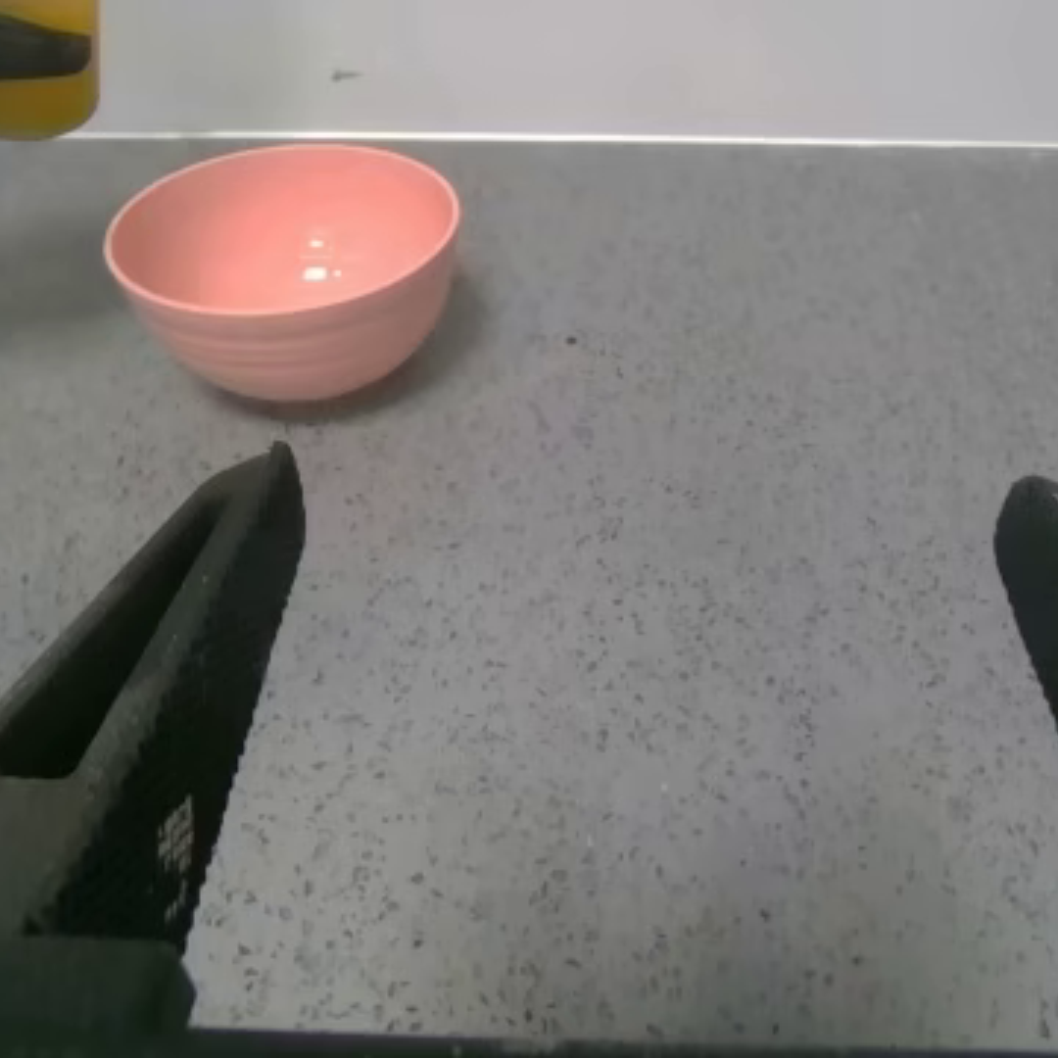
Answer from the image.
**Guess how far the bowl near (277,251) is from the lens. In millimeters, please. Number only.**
458

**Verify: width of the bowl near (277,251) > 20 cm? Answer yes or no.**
No

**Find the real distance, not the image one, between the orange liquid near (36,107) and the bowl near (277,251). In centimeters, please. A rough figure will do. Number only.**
11

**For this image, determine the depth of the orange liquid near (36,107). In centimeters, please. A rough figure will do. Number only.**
38

